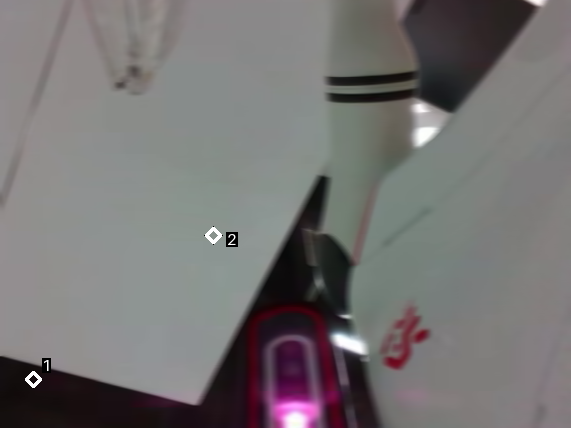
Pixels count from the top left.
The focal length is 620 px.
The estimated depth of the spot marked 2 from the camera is 32.8 inches.
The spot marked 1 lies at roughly 106.6 inches from the camera.
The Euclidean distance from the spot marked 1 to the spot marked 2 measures 87.6 inches.
